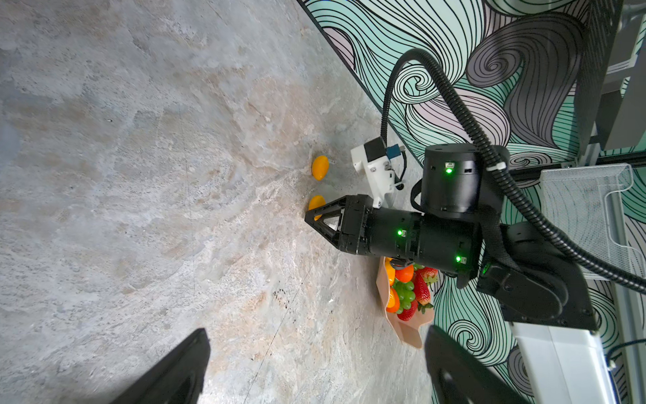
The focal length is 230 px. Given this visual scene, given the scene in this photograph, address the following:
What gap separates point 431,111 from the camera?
1.930 ft

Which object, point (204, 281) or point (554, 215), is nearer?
point (204, 281)

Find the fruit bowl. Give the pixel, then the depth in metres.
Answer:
(409, 334), 0.455 metres

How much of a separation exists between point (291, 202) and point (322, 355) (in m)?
0.227

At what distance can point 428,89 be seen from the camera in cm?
53.4

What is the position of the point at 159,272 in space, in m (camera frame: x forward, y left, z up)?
(0.207, 0.145, -0.056)

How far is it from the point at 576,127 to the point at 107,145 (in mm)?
901

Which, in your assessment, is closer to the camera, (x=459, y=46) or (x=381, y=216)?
(x=381, y=216)

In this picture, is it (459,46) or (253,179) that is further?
(459,46)

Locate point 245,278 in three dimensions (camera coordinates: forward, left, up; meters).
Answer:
(0.267, 0.086, -0.079)

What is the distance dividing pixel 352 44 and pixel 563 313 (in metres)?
0.495

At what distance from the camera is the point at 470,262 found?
21.5cm

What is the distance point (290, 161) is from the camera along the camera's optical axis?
33.0cm

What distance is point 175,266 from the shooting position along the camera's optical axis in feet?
0.710

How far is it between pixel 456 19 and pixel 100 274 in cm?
58.8

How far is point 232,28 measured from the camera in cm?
27.8

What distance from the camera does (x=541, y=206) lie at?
660mm

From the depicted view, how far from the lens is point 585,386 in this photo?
18.2cm
